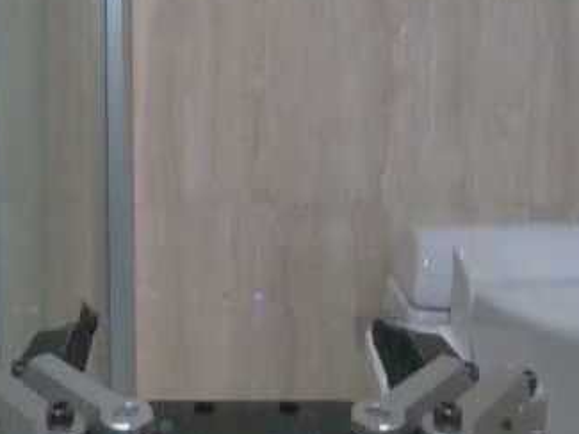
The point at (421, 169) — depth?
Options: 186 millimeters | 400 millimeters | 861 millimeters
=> 861 millimeters
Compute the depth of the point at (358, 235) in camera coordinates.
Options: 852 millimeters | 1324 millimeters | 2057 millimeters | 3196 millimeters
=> 852 millimeters
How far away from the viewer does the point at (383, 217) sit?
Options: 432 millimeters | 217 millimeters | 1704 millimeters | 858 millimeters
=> 858 millimeters
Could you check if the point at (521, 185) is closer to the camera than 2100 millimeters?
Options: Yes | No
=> Yes
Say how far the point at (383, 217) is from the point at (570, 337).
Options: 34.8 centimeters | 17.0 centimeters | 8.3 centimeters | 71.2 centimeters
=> 34.8 centimeters
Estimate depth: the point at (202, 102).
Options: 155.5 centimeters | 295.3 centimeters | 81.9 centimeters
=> 81.9 centimeters
